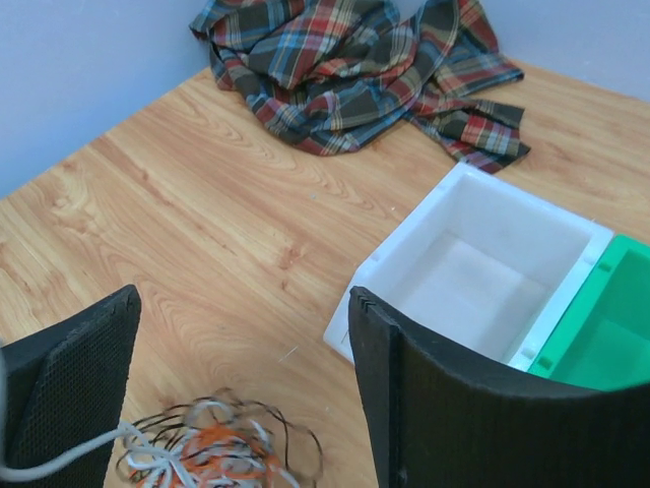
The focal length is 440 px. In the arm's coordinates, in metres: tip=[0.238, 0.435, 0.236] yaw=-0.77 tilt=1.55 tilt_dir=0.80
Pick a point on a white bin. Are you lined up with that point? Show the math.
White bin: at (479, 266)
Spot straight below the gripper: (289, 457)
Error right in the image ≈ 0.177 m
Error up in the image ≈ 0.149 m
Image right, in the arm's axes = (cos(yaw), sin(yaw)) = (cos(-0.77), sin(-0.77)) = (0.718, -0.696)
Image up, in the arm's axes = (-sin(yaw), cos(yaw)) = (0.696, 0.718)
Move = error right · image right + error up · image up = 0.177 · (0.718, -0.696) + 0.149 · (0.696, 0.718) = (0.231, -0.016) m
Goal = tip + move = (0.238, 0.435) + (0.231, -0.016) = (0.469, 0.419) m
Length of the move = √(0.231² + (-0.016)²) = 0.232 m
Lined up (within 0.02 m)? 0.232 ≥ 0.02, so no
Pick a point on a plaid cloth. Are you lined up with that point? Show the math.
Plaid cloth: at (339, 70)
Spot straight below the gripper: (289, 457)
Error right in the image ≈ 0.081 m
Error up in the image ≈ 0.410 m
Image right, in the arm's axes = (cos(yaw), sin(yaw)) = (cos(-0.77), sin(-0.77)) = (0.718, -0.696)
Image up, in the arm's axes = (-sin(yaw), cos(yaw)) = (0.696, 0.718)
Move = error right · image right + error up · image up = 0.081 · (0.718, -0.696) + 0.410 · (0.696, 0.718) = (0.344, 0.238) m
Goal = tip + move = (0.238, 0.435) + (0.344, 0.238) = (0.582, 0.673) m
Length of the move = √(0.344² + 0.238²) = 0.418 m
Lined up (within 0.02 m)? 0.418 ≥ 0.02, so no
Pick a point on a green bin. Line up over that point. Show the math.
Green bin: at (620, 343)
Spot straight below the gripper: (289, 457)
Error right in the image ≈ 0.259 m
Error up in the image ≈ 0.072 m
Image right, in the arm's axes = (cos(yaw), sin(yaw)) = (cos(-0.77), sin(-0.77)) = (0.718, -0.696)
Image up, in the arm's axes = (-sin(yaw), cos(yaw)) = (0.696, 0.718)
Move = error right · image right + error up · image up = 0.259 · (0.718, -0.696) + 0.072 · (0.696, 0.718) = (0.236, -0.129) m
Goal = tip + move = (0.238, 0.435) + (0.236, -0.129) = (0.474, 0.306) m
Length of the move = √(0.236² + (-0.129)²) = 0.269 m
Lined up already (within 0.02 m)? 0.269 ≥ 0.02, so no
